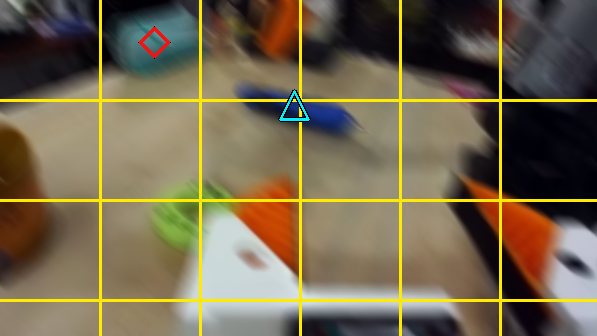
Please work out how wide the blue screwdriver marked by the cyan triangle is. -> 47 mm
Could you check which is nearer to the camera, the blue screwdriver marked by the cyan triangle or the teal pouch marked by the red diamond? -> The blue screwdriver
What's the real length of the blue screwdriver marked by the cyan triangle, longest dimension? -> 222 mm
